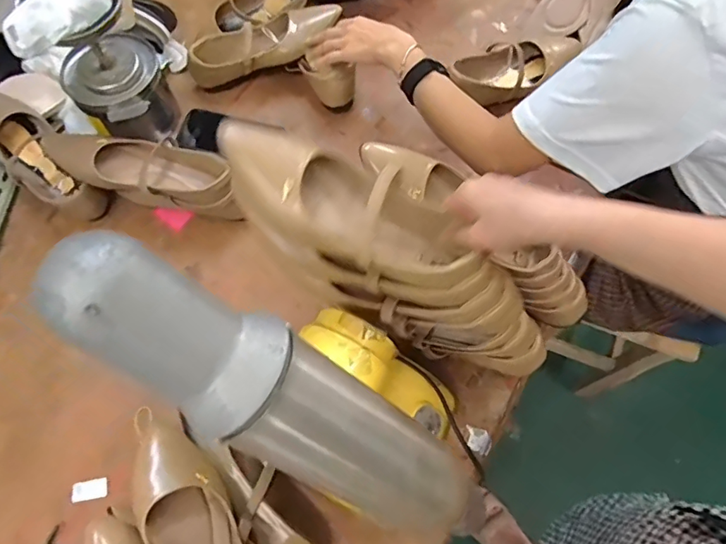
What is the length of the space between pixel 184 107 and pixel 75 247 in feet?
2.353

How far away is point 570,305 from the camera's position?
0.626m

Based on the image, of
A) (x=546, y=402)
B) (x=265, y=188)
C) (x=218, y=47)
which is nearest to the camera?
(x=265, y=188)

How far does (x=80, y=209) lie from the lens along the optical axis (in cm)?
70.6

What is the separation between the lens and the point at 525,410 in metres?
1.400

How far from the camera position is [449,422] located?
585 mm

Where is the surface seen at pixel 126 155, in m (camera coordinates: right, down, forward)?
(-0.341, -0.168, 0.706)

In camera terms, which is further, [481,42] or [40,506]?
[481,42]

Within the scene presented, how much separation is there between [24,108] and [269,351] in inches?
29.91

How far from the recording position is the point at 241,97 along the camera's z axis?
0.833m

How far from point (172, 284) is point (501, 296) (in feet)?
1.185

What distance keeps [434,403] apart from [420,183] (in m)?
0.259

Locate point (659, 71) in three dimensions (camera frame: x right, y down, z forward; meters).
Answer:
(0.289, -0.195, 0.478)

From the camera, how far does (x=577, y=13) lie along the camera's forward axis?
840 mm

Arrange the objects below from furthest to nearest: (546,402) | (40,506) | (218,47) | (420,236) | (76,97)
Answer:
1. (546,402)
2. (218,47)
3. (76,97)
4. (40,506)
5. (420,236)

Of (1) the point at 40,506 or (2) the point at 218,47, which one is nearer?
(1) the point at 40,506

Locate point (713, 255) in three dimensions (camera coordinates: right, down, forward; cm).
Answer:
(24.7, -1.2, 34.7)

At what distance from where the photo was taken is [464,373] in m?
0.651

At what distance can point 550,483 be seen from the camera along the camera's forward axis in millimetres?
1086

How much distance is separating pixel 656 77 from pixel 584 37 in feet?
1.441

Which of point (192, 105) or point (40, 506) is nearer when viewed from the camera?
point (40, 506)

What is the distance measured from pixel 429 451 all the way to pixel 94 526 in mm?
375

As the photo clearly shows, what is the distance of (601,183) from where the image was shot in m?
0.591
